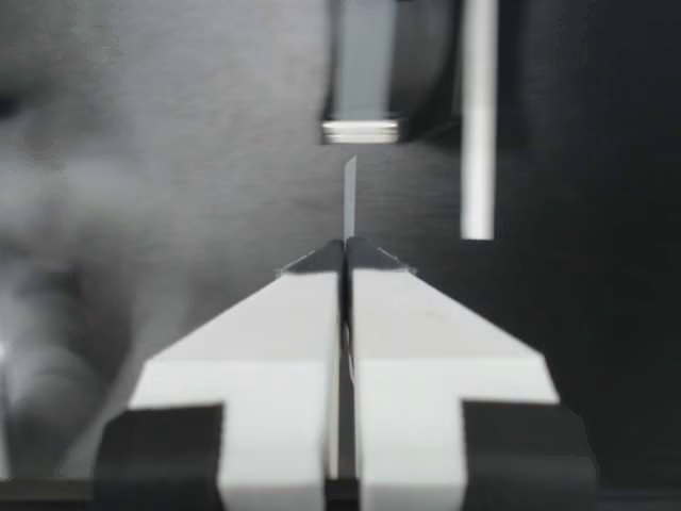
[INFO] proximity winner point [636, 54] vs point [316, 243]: Point [636, 54]
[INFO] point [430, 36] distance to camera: 25.6 cm
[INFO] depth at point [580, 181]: 28.2 cm
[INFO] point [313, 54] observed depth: 31.8 cm
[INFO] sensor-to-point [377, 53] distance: 25.5 cm
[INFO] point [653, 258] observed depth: 27.8 cm
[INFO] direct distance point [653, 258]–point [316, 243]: 15.2 cm
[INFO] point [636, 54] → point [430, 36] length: 8.2 cm
